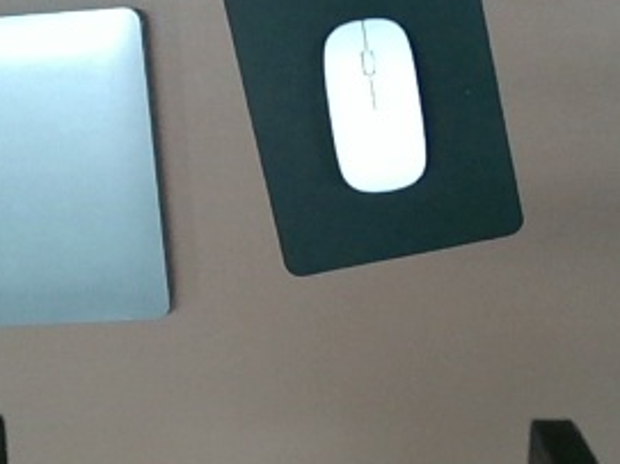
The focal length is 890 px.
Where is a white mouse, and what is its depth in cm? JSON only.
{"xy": [374, 99], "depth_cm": 56.3}
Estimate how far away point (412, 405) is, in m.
0.621
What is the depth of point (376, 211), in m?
0.600
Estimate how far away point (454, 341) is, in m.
0.613
